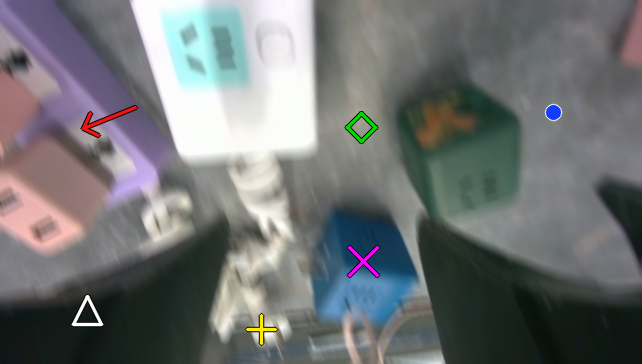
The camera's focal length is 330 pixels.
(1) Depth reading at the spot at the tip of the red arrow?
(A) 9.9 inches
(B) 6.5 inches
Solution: B
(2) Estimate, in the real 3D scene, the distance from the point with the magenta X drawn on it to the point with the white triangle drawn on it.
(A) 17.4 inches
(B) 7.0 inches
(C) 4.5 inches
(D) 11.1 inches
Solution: B
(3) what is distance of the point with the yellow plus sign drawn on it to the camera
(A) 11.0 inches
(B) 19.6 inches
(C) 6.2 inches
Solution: A
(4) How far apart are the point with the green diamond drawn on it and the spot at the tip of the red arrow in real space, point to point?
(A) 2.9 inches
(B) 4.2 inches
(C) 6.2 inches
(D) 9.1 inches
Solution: C
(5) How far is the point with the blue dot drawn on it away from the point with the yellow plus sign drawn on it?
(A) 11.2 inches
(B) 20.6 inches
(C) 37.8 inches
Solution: A
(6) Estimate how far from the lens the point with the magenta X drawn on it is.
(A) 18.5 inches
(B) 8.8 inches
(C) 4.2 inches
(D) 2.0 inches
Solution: B
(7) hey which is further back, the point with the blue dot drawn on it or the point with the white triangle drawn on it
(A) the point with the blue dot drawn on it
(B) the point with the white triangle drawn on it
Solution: A
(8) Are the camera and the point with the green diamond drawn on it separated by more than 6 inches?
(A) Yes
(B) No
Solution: A
